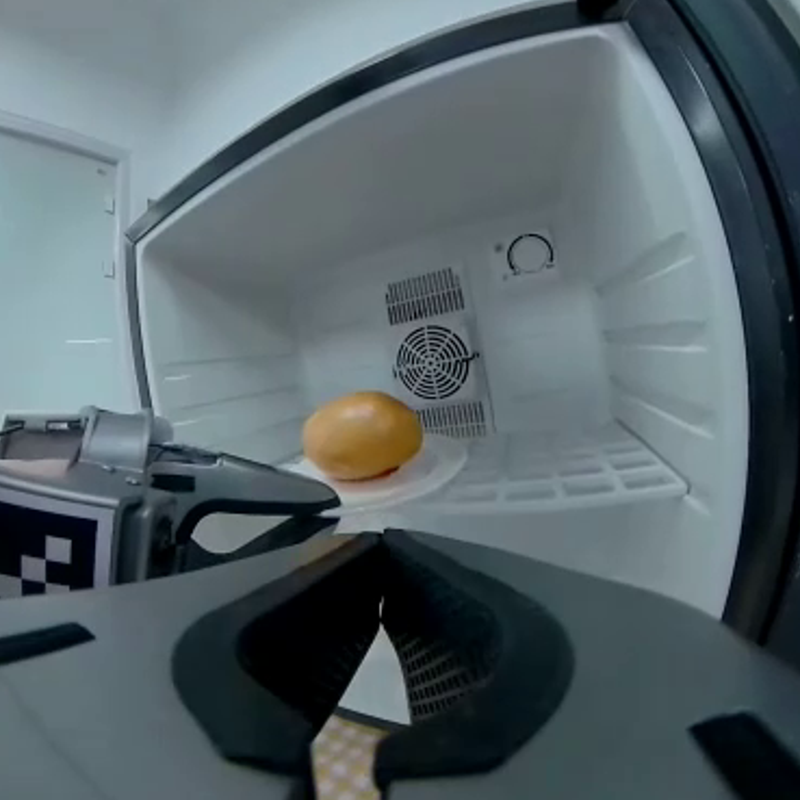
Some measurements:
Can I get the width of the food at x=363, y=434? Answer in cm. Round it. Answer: Looks like 6 cm.
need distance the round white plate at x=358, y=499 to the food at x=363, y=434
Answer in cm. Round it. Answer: Approximately 4 cm.
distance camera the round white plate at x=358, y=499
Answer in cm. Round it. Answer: 21 cm from the camera.
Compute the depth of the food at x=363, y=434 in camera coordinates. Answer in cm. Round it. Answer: About 22 cm.
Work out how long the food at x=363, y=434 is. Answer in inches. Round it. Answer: My estimate is 3 in.
